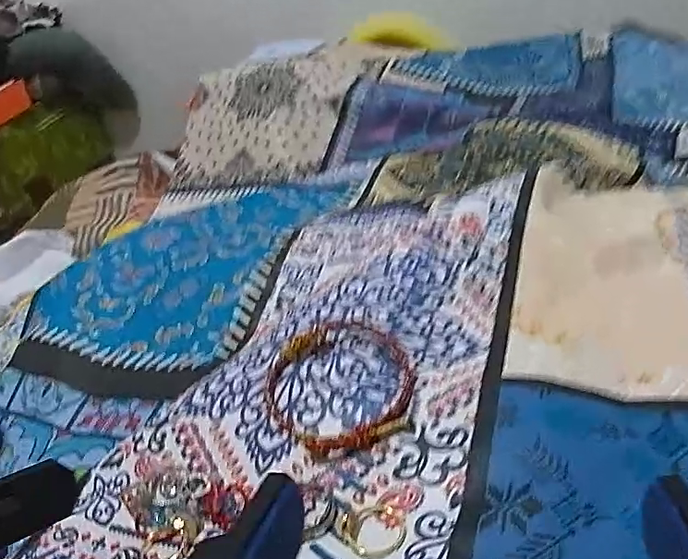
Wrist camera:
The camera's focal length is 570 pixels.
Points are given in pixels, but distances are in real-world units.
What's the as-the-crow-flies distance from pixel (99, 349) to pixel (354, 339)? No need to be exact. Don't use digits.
Twenty-two centimetres.
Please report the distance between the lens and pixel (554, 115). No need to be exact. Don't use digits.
Sixty-three centimetres.
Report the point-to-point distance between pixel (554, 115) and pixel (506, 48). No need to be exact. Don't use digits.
Twenty-four centimetres.
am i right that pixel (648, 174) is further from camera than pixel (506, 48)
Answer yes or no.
No.
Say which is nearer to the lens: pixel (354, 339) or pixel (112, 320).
Pixel (354, 339).
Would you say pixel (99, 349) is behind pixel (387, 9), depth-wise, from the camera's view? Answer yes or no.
No.
